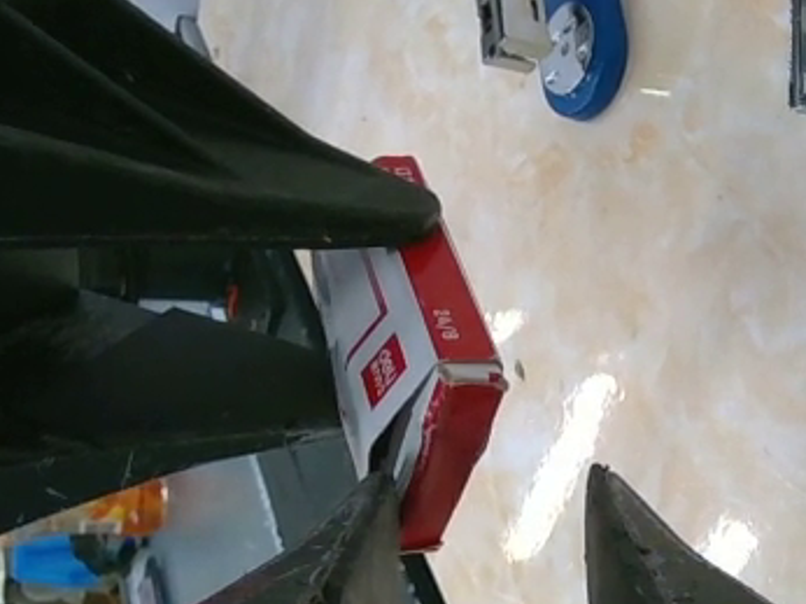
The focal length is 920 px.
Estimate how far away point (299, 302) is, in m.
0.544
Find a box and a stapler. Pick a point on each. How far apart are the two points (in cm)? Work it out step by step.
Box: pixel (420, 383), depth ≈ 13.9 cm
Stapler: pixel (550, 15), depth ≈ 29.1 cm
Difference in the image plane ≈ 11.8 cm
Depth difference = 29.1 - 13.9 = 15.2 cm
Total distance = √(difference in the image plane² + depth difference²) = √(11.8² + 15.2²) = 19.2 cm
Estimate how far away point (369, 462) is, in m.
0.148
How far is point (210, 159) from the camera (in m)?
0.150
